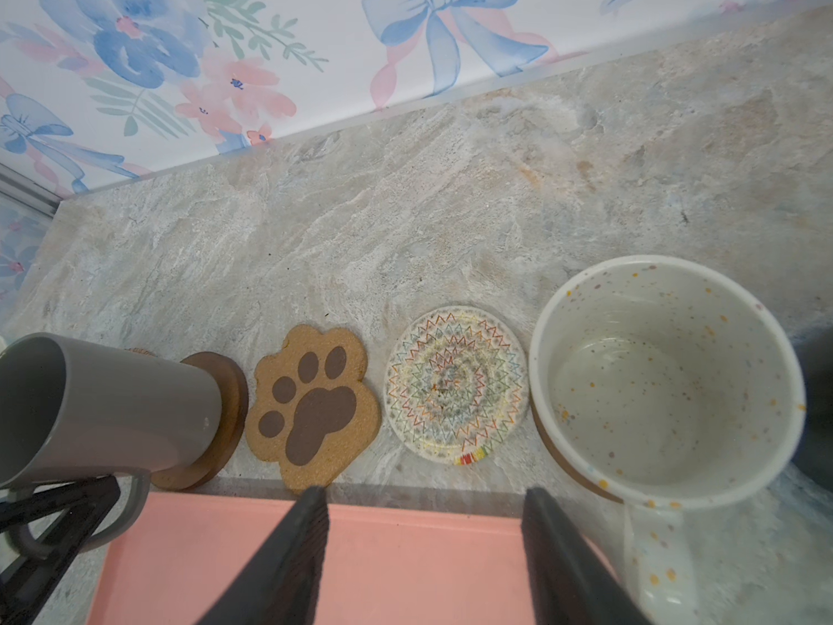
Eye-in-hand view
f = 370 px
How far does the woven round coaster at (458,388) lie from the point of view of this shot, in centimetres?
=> 26 centimetres.
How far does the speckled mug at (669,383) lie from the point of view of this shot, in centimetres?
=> 21 centimetres.
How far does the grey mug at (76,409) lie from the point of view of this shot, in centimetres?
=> 21 centimetres.
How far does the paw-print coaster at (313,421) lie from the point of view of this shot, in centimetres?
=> 29 centimetres.
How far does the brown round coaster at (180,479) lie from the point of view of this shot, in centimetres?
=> 31 centimetres.
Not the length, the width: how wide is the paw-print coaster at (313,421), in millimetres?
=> 113 millimetres.
